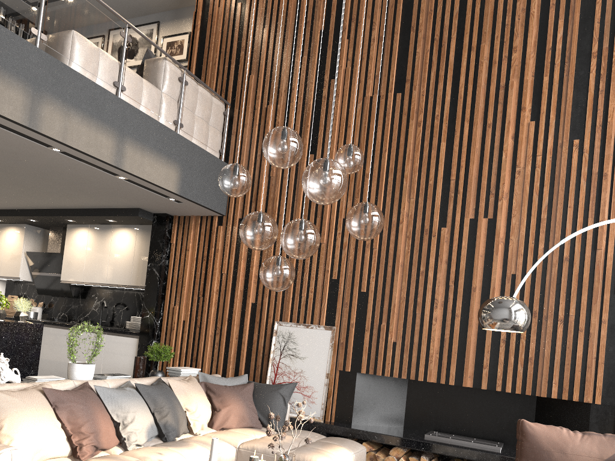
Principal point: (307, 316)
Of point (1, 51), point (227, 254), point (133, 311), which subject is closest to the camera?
point (1, 51)

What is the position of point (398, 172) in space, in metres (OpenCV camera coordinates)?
(0.93, -1.47, 5.39)

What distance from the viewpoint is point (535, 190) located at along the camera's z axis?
15.8ft

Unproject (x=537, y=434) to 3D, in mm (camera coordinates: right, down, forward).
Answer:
(1627, 838, 3723)

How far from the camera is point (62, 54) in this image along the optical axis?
13.7ft

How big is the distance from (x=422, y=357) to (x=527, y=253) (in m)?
1.36

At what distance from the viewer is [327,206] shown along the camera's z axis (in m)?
5.66

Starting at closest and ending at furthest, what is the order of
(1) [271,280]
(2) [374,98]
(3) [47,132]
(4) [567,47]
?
1. (1) [271,280]
2. (3) [47,132]
3. (4) [567,47]
4. (2) [374,98]

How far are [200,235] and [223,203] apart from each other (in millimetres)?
515

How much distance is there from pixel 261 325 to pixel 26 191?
10.3 feet

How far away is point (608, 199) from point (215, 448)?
4.00 m

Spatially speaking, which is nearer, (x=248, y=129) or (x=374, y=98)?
(x=374, y=98)

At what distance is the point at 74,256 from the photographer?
289 inches

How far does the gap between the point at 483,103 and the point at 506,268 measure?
1.64 metres

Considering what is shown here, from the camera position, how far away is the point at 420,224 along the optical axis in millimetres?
5256

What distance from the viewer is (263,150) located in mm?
2819

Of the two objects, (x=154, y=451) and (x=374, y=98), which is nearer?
(x=154, y=451)

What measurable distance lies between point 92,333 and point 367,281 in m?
3.73

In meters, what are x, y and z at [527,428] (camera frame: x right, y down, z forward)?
(1.57, 0.80, 3.76)

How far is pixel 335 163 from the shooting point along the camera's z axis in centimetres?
264

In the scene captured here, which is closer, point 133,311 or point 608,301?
point 608,301

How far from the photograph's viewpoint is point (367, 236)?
3.23m

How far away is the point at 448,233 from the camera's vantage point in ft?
16.9
